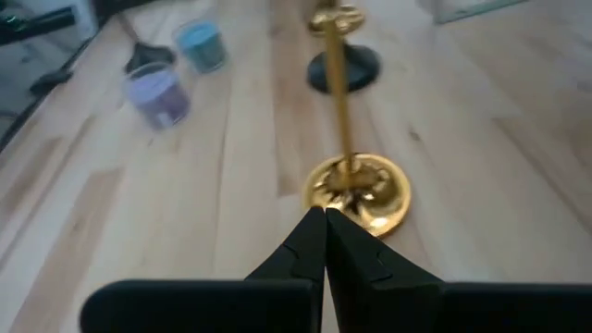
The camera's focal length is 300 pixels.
Prompt: What is the Euclidean distance from the gripper fingertips to the purple candle at pixel (155, 95)? Answer in a sentence.
Response: Distance is 0.227 m.

